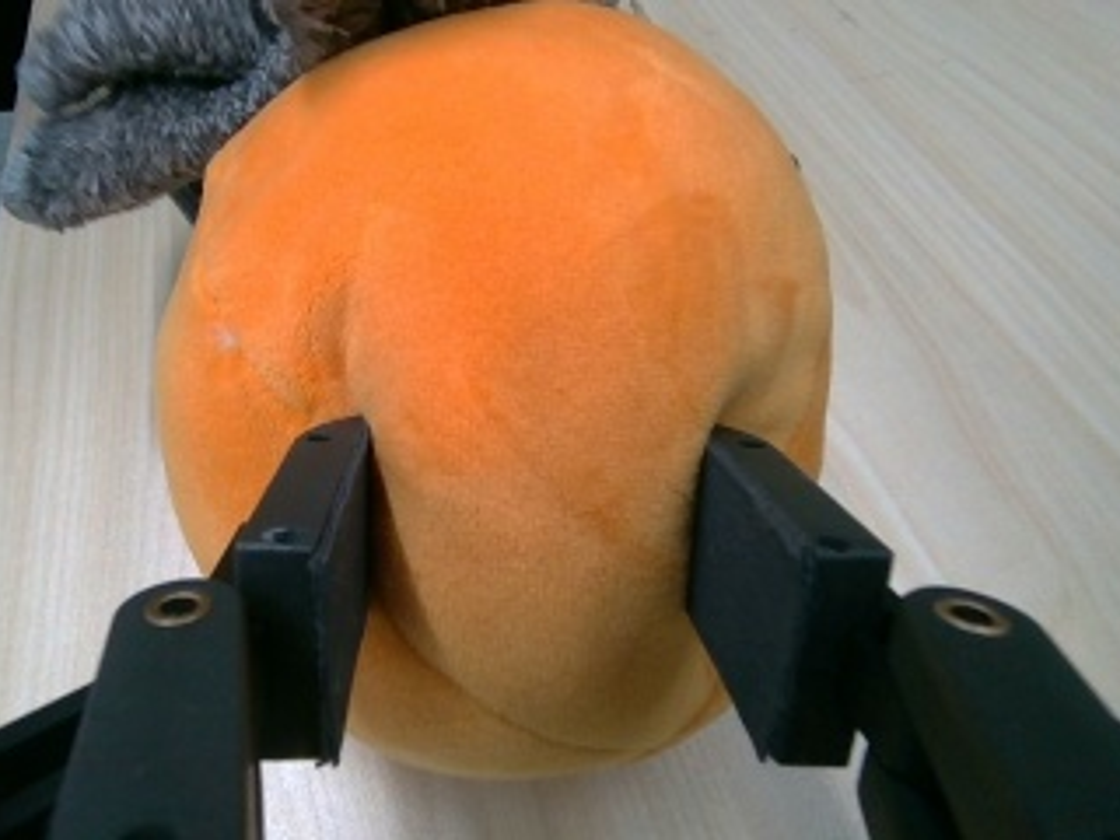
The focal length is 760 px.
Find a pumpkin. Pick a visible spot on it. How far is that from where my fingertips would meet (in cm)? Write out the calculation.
Where the fingertips would meet: at (511, 464), depth ~ 11.2 cm
Pumpkin: at (498, 351), depth ~ 8.6 cm
Ahead = object depth - fingertip depth = 8.6 - 11.2 = -2.6 cm
Right of the fingertips ~ -0.3 cm
Down from the fingertips ~ -1.4 cm
Total distance = sqrt(ahead**2 + right**2 + down**2) = sqrt((-2.6)**2 + (-0.3)**2 + (-1.4)**2) = 3.0 cm
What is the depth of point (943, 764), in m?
0.056
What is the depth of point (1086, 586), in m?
0.169
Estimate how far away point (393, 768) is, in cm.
15.5
